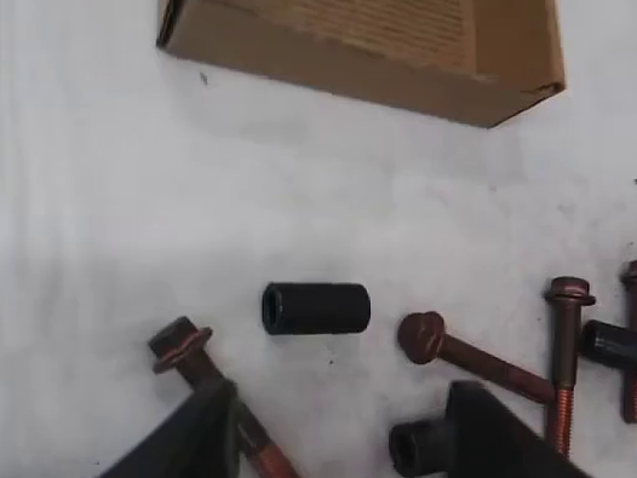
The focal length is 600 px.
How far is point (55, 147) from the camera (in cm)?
18.9
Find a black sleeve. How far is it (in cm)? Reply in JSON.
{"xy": [316, 309], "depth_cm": 19.7}
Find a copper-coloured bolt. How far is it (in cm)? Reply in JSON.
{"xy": [262, 450], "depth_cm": 18.7}
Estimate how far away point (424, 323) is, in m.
0.217
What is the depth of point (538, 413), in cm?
24.8
